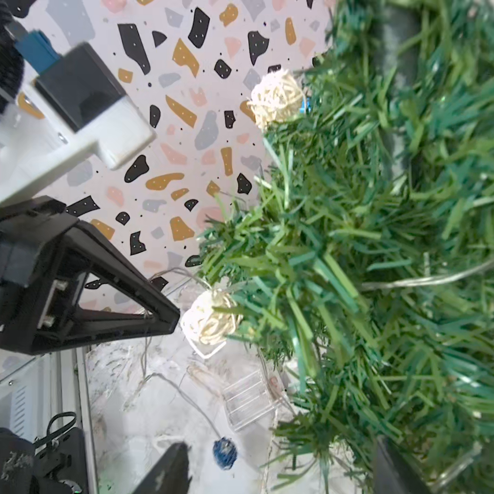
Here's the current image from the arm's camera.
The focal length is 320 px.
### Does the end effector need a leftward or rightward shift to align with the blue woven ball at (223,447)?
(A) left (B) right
(A) left

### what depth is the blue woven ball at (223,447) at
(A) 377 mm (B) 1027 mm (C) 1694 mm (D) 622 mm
(A) 377 mm

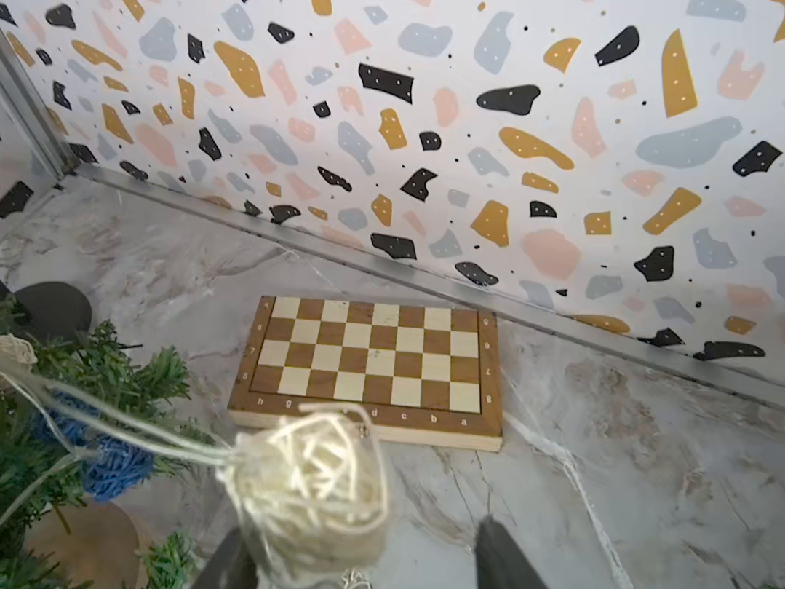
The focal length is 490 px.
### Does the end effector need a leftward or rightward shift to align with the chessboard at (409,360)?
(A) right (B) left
(A) right

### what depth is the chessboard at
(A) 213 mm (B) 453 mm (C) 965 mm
(B) 453 mm

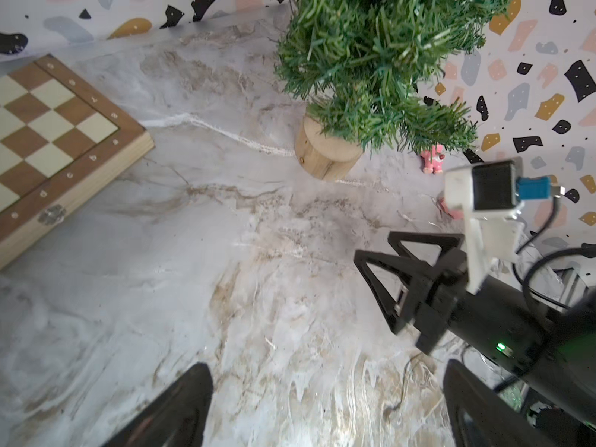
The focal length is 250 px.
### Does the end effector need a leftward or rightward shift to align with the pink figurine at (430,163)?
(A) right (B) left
(A) right

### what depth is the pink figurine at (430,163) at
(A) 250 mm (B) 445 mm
(B) 445 mm

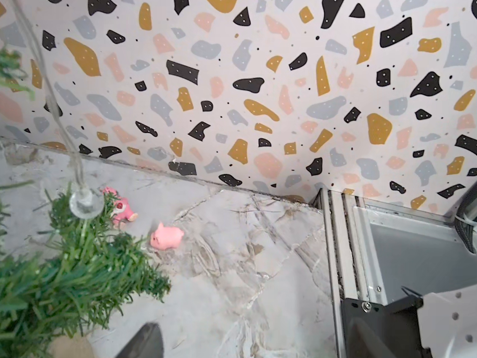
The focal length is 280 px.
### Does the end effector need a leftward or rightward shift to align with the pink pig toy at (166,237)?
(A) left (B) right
(A) left

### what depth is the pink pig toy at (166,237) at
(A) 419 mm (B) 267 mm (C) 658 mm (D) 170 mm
(A) 419 mm

